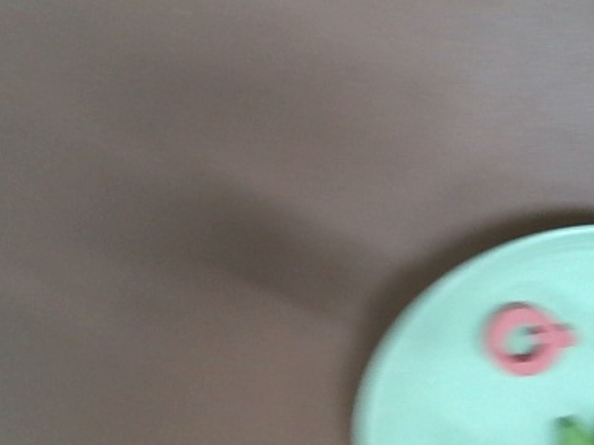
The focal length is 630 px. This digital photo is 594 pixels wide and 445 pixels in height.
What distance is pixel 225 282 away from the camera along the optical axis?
290mm

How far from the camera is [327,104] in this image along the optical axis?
26.4cm

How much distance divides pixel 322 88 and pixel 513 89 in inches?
3.05

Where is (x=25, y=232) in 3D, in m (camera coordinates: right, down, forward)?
(-0.126, 0.005, 0.299)

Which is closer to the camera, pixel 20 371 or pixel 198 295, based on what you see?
pixel 198 295

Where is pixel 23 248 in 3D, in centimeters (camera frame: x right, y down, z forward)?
(-12.8, 1.3, 30.1)

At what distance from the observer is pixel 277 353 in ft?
0.963

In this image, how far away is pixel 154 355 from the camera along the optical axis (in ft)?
0.998

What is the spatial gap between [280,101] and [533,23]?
4.14 inches

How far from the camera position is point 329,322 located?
28.6 cm

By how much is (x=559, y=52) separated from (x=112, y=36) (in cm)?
18.2

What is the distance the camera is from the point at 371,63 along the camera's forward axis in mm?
257

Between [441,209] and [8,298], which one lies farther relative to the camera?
[8,298]

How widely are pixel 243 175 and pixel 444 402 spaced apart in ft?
0.450

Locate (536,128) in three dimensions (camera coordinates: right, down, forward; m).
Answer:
(0.098, -0.038, 0.252)

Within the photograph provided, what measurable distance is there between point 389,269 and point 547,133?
8.7 cm

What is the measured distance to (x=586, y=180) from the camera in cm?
25.3

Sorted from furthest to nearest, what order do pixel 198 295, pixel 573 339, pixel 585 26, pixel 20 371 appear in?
pixel 20 371
pixel 198 295
pixel 573 339
pixel 585 26

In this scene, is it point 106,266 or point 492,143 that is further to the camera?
point 106,266

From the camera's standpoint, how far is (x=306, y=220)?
0.908 feet

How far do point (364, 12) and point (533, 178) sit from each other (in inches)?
3.81

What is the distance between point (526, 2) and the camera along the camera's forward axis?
0.242 m

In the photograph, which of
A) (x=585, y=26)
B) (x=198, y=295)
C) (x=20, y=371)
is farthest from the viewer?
(x=20, y=371)
